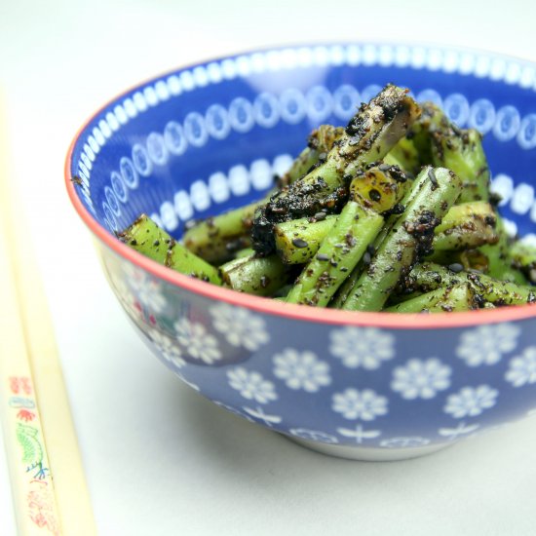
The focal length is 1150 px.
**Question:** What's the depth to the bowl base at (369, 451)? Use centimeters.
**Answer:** The depth is 29.6 cm.

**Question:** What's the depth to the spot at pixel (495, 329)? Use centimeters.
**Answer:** The depth is 23.9 cm.

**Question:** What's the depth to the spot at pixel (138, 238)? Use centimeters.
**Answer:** The depth is 29.9 cm.

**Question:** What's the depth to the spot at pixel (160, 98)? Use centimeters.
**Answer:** The depth is 35.7 cm.

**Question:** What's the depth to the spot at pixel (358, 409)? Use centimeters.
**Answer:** The depth is 25.5 cm.

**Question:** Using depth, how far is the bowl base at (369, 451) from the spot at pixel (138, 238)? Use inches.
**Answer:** Just about 3.2 in.

